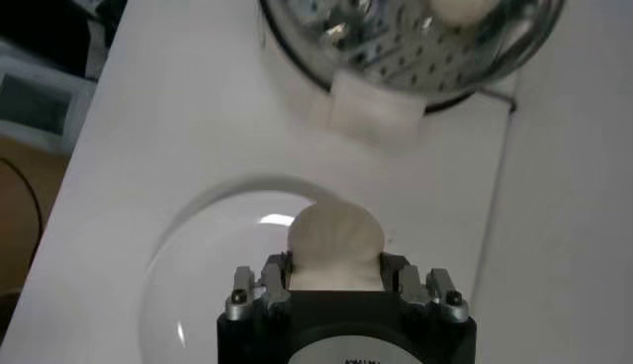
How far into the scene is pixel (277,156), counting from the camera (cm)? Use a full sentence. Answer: The camera sees pixel (277,156) at a depth of 43.0 centimetres.
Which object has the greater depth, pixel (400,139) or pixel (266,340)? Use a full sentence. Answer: Of pixel (400,139) and pixel (266,340), the one farther from the camera is pixel (400,139).
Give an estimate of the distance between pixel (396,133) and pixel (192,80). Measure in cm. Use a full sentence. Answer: The distance of pixel (396,133) from pixel (192,80) is about 28.3 centimetres.
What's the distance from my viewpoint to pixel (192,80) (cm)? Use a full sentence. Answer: In camera coordinates, pixel (192,80) has a depth of 41.8 centimetres.
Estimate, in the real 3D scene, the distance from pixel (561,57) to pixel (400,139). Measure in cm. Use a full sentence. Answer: The segment joining pixel (561,57) and pixel (400,139) has a length of 30.1 centimetres.
